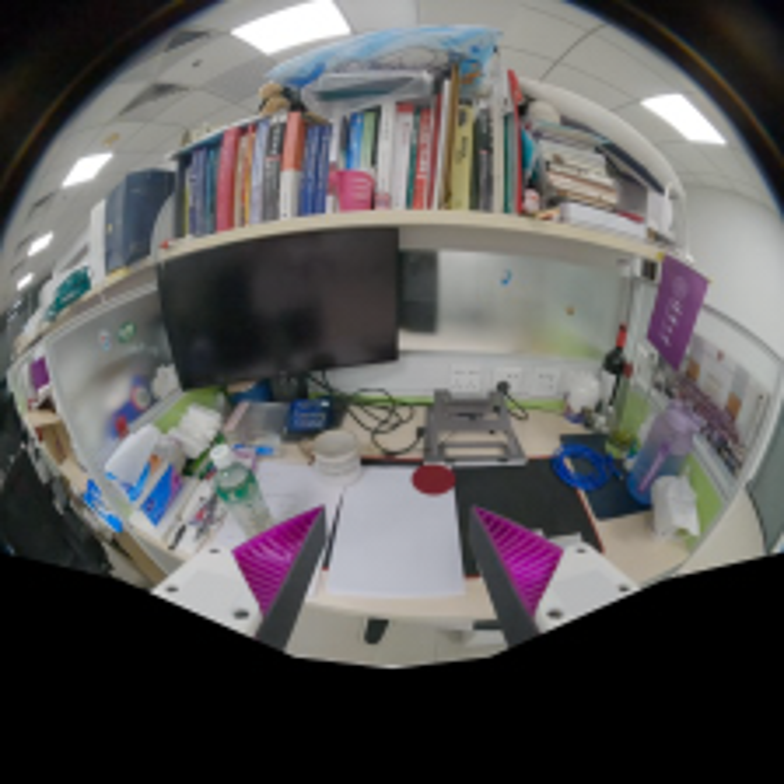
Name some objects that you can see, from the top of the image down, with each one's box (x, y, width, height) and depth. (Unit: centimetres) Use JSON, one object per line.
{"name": "book", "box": [392, 102, 21, 108], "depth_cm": 41.0}
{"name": "book", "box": [374, 102, 22, 108], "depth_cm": 38.1}
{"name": "book", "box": [452, 105, 20, 105], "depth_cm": 40.0}
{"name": "book", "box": [360, 108, 18, 64], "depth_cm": 40.9}
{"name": "book", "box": [280, 112, 28, 108], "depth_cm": 41.0}
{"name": "book", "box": [346, 112, 18, 60], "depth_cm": 41.7}
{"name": "book", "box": [312, 126, 24, 88], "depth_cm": 49.5}
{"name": "book", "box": [217, 126, 25, 105], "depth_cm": 46.6}
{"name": "black computer monitor", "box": [158, 228, 241, 160], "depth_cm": 62.3}
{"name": "black desk mat", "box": [560, 434, 88, 88], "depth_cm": 48.0}
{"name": "clear plastic bottle", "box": [210, 444, 63, 95], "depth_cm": 34.7}
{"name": "blue cable coil", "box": [550, 444, 73, 46], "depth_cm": 56.1}
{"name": "black desk mat", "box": [455, 458, 147, 120], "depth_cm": 53.5}
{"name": "dark red round disc", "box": [413, 466, 42, 28], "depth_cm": 59.5}
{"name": "white paper sheet", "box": [326, 469, 140, 129], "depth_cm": 46.5}

